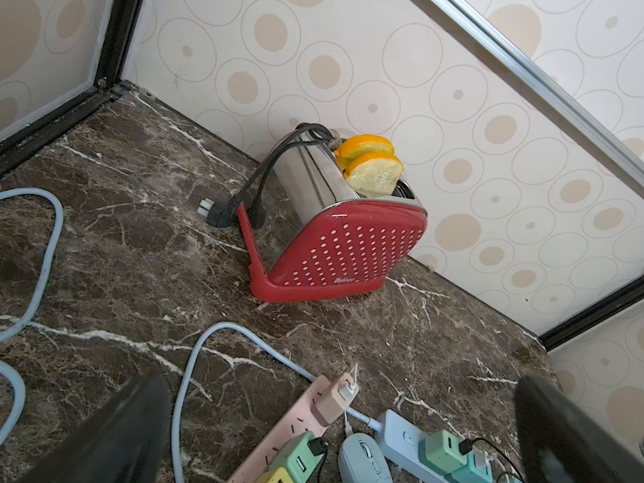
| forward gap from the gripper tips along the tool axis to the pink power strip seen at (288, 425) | 0.18m. |
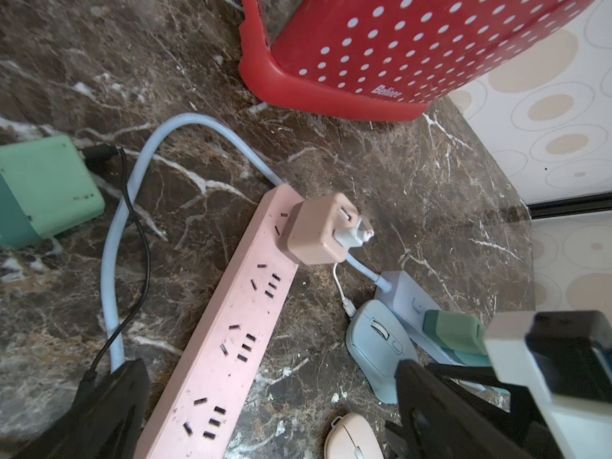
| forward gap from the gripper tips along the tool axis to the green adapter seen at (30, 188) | 0.06m. |
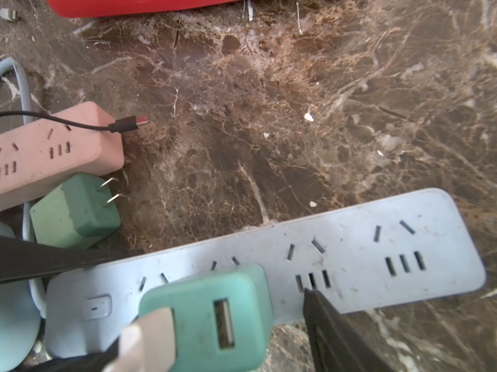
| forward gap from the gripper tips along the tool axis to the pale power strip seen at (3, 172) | 0.07m. |
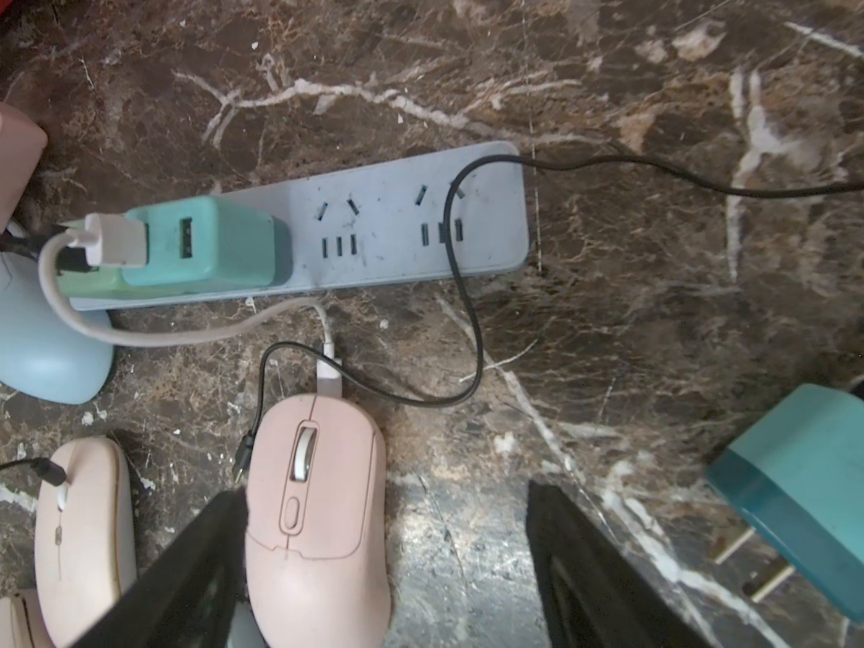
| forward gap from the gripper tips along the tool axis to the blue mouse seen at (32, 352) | 0.11m. |
